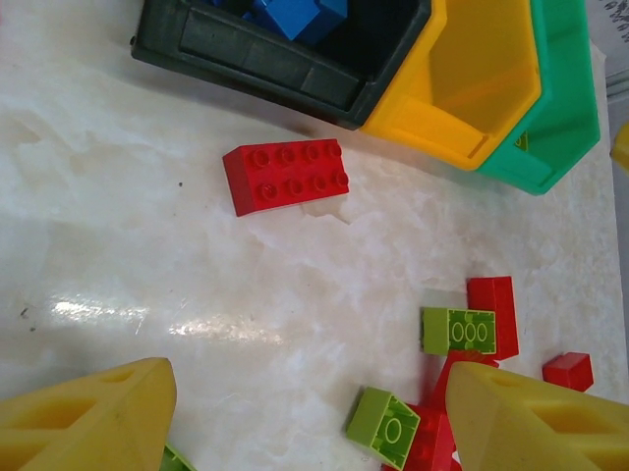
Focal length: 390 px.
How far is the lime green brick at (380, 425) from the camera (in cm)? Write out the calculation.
Real span ≈ 3.7 cm
Opposite edges: (354, 414), (412, 439)
Span in pixels = √((412 − 354)² + (439 − 414)²) = 63 px
Depth = focal length × real span ÷ span in pixels = 390 × 3.7 ÷ 63 = 22.9 cm
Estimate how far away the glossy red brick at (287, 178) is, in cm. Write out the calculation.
Real span ≈ 3.0 cm
Opposite edges: (280, 144), (293, 203)
Span in pixels = √((293 − 280)² + (203 − 144)²) = 60 px
Depth = focal length × real span ÷ span in pixels = 390 × 3.0 ÷ 60 = 19.5 cm
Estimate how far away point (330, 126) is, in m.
0.244
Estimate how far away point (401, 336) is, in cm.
26.1
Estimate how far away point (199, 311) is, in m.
0.178
